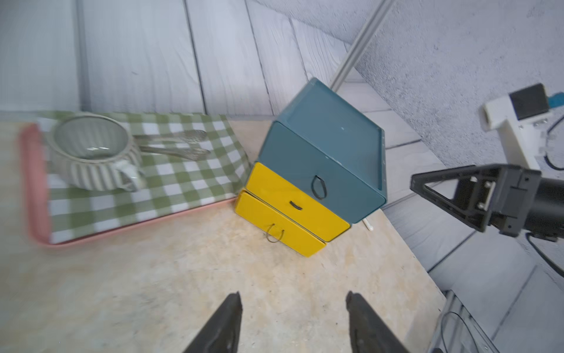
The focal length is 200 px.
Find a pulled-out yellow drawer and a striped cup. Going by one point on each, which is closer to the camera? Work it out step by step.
Pulled-out yellow drawer: pixel (283, 229), depth ≈ 38.8 cm
Striped cup: pixel (106, 161), depth ≈ 27.1 cm
Comparison: 27.1 < 38.8
Closer: striped cup
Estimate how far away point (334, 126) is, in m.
0.307
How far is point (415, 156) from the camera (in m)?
0.628
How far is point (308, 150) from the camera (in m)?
0.261
